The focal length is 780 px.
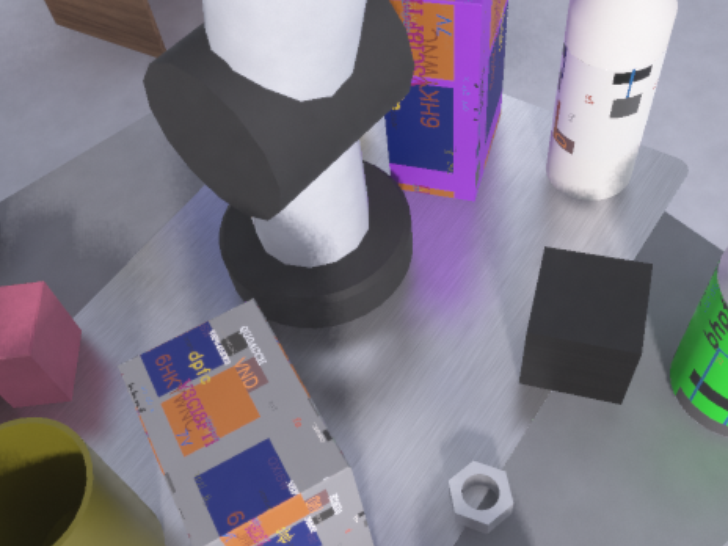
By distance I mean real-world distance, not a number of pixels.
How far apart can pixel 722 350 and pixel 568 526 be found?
0.125 m

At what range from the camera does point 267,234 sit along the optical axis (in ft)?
1.611

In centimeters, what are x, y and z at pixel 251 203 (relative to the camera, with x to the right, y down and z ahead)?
(-6.2, -3.8, 42.7)

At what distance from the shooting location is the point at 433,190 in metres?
0.570

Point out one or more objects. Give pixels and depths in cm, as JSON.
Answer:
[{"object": "bottle", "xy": [618, 30], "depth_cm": 44.5}, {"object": "mug", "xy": [30, 510], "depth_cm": 42.4}, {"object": "box", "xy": [253, 468], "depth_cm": 29.3}]

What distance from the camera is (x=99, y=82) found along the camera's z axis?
196.3 cm

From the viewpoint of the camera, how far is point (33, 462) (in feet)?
1.323

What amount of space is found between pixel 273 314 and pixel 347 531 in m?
0.199

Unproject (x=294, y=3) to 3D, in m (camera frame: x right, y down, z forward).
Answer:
(-0.029, -0.111, 0.326)

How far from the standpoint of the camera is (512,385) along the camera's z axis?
47.9cm

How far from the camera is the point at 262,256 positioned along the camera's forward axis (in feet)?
1.680

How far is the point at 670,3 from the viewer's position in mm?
445

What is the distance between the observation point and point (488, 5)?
458mm
